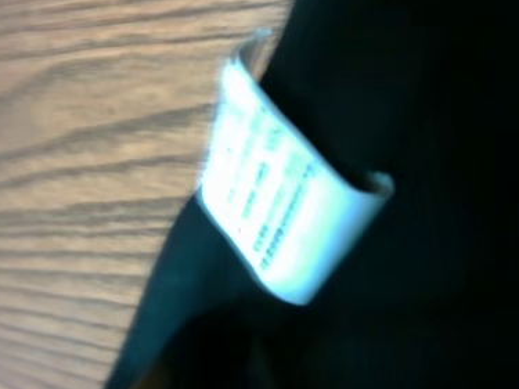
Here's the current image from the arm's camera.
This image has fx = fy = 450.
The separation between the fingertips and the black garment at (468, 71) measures 70 mm.
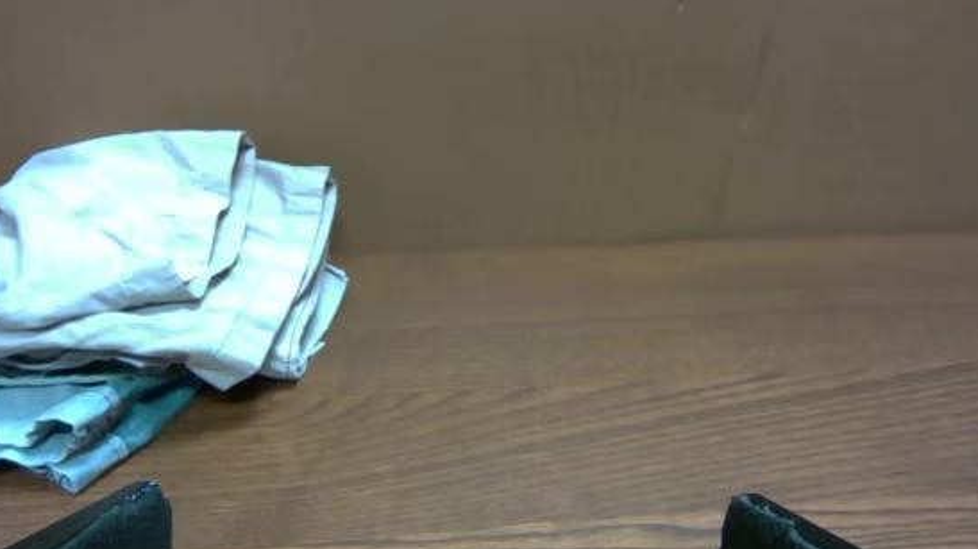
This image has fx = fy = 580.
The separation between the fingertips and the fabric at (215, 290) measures 328 mm.
